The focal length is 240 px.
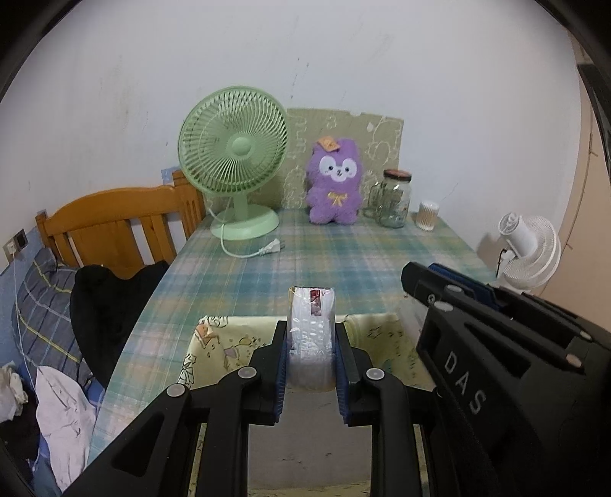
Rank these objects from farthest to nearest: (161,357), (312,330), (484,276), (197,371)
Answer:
1. (484,276)
2. (161,357)
3. (197,371)
4. (312,330)

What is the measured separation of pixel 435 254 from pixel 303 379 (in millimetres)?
486

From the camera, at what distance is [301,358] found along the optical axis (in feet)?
0.32

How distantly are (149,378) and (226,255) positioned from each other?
28.5cm

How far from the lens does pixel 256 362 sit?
3.32 inches

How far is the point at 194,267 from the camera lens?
0.42 m

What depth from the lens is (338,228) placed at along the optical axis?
0.56 meters

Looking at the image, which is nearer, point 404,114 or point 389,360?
point 389,360

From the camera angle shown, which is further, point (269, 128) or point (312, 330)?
point (269, 128)

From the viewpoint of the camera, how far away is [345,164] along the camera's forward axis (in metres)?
0.52

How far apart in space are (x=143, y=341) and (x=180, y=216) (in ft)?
1.44

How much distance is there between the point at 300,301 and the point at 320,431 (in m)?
0.17

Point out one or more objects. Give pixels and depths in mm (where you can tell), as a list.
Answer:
- pale yellow cartoon-print cloth [229,344]: 208 mm
- clear-wrapped tissue pack [311,325]
- table [363,260]: 449 mm

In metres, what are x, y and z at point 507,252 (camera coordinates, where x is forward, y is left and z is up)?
(0.588, -0.681, 0.051)

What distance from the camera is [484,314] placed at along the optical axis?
0.06 metres

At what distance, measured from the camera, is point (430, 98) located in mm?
462

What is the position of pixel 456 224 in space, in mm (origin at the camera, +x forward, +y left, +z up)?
(700, -524, 153)

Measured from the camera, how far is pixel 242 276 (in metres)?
0.40
